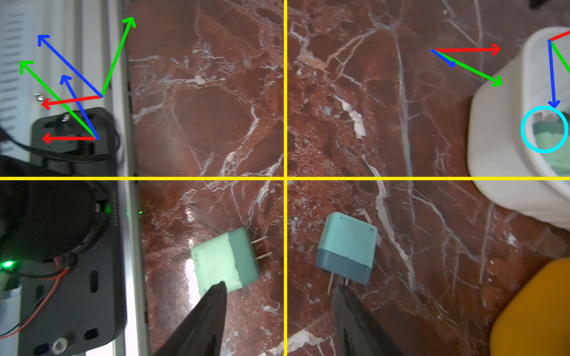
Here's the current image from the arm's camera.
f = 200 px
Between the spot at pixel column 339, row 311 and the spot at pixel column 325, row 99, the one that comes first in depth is the spot at pixel column 339, row 311.
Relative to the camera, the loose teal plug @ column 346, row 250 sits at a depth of 6.3 inches.
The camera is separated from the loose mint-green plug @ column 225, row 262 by 6.1 inches.
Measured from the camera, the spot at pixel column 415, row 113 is 9.0 inches away.
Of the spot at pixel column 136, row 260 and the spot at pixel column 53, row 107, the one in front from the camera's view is the spot at pixel column 136, row 260.
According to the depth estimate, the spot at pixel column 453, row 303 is 7.1 inches from the camera.
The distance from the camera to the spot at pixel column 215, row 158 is 8.1 inches.
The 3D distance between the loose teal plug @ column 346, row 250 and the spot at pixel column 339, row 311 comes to 3.1 inches.
